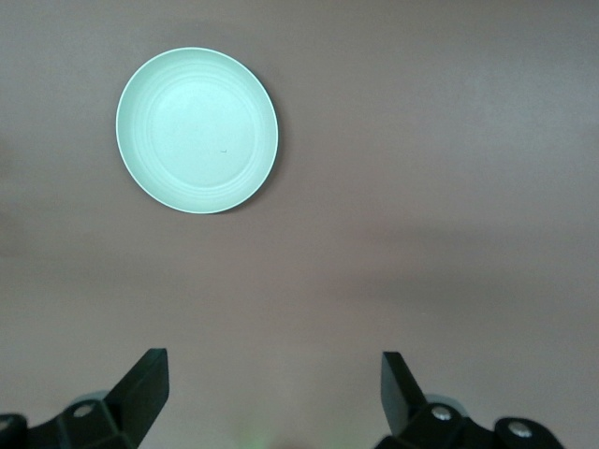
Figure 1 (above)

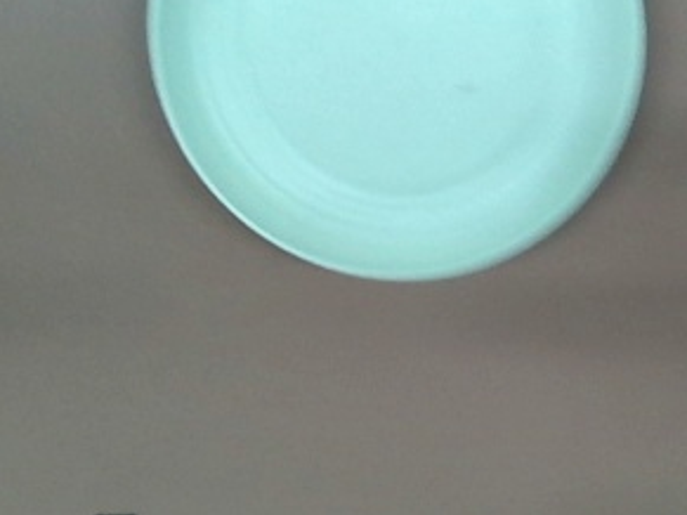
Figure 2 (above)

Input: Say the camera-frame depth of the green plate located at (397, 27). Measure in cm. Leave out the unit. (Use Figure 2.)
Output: 43.6
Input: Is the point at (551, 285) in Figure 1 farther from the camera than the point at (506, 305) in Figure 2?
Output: yes
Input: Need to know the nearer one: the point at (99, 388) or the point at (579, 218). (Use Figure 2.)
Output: point at (579, 218)
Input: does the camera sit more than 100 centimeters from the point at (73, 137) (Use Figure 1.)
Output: no
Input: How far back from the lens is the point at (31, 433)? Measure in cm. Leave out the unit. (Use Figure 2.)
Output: 54.3
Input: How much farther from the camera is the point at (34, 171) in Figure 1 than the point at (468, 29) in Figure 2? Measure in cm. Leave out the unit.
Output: 11.2
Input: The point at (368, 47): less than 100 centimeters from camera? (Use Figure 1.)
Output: yes
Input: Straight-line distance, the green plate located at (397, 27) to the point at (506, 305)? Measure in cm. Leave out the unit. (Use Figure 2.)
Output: 15.4
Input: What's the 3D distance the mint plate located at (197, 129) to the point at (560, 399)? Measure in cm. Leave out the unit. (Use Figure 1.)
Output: 77.4
